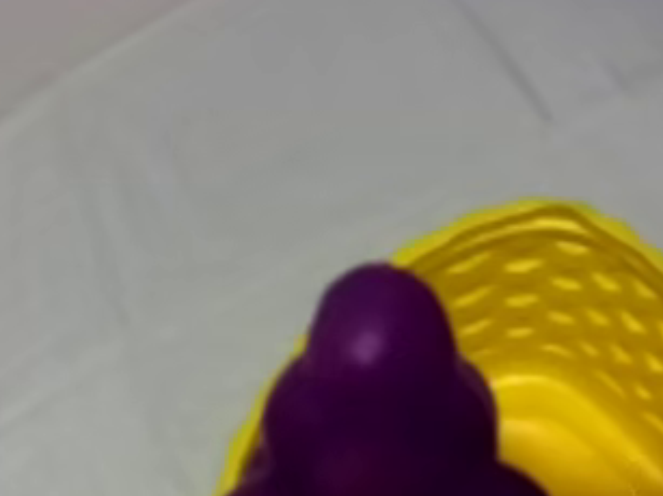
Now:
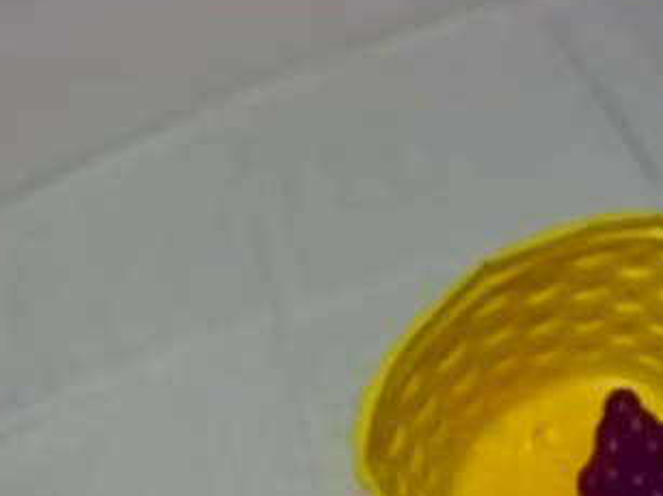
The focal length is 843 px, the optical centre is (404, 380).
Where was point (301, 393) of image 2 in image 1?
[167, 431]
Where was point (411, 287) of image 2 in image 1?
[272, 286]
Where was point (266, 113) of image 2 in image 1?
[90, 95]
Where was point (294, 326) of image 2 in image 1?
[149, 351]
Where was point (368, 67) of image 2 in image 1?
[196, 22]
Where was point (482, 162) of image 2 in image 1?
[336, 118]
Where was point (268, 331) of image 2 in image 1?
[122, 360]
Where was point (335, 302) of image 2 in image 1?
[190, 316]
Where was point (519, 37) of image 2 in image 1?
out of view
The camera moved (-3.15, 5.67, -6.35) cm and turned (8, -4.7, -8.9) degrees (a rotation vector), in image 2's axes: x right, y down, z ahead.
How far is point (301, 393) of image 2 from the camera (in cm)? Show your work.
In image 1: (167, 431)
Lens distortion: too large to triangulate
Estimated depth ≈ 45.8 cm
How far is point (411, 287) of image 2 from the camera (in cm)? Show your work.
In image 1: (272, 286)
Lens distortion: small
Corrected for the turn = (272, 286) rotated by (-8, 4.7, 8.9) degrees = (349, 390)
Shift in y = 390 − 287 = 103 px
Pixels from centre = 390 − 380 = 10 px
Depth = (focal length × move down − pixels from centre × move ahead) ÷ shift = (843 × 5.67 − 10 × (-6.35)) ÷ 103 = (4779.81 − (-63.5)) ÷ 103 = 4843.31 ÷ 103 = 47.0 cm
